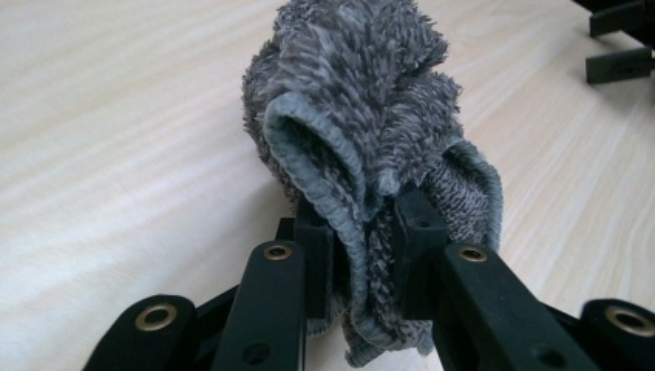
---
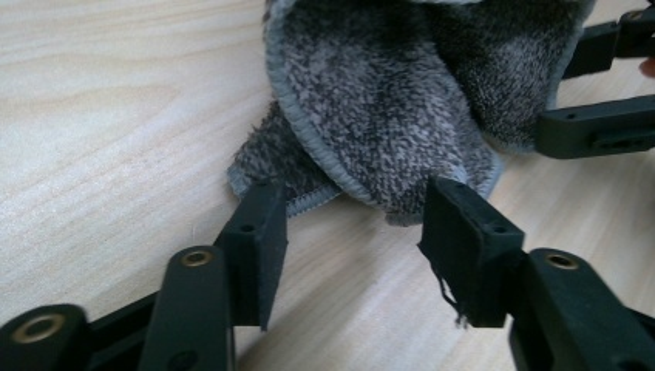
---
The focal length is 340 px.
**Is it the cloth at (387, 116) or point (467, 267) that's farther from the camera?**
The cloth at (387, 116)

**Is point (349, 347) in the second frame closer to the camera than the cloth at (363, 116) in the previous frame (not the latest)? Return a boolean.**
False

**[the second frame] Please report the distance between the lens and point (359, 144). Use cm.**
9.9 centimeters

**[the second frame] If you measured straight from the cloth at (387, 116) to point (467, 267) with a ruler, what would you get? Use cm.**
4.9 centimeters

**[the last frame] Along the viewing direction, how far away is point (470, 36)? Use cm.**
14.0 centimeters

